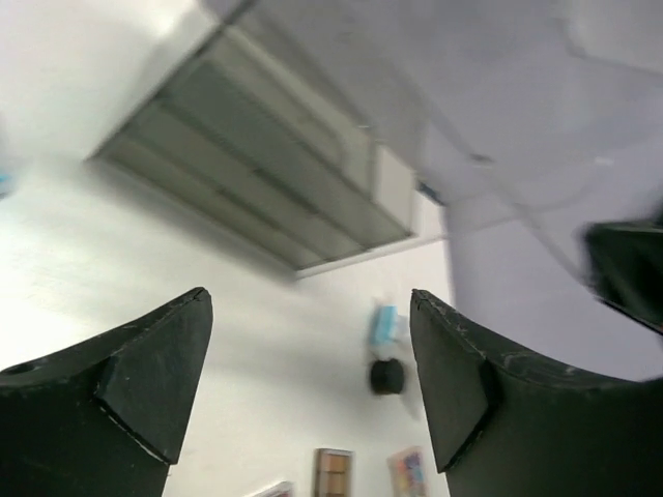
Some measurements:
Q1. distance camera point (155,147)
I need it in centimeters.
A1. 32 cm

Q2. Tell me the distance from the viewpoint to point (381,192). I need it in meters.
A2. 0.35 m

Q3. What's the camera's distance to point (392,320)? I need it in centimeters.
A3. 56 cm

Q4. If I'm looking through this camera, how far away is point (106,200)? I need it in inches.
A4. 13 in

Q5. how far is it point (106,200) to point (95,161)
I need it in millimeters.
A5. 34 mm

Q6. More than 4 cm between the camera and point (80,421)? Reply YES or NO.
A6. YES

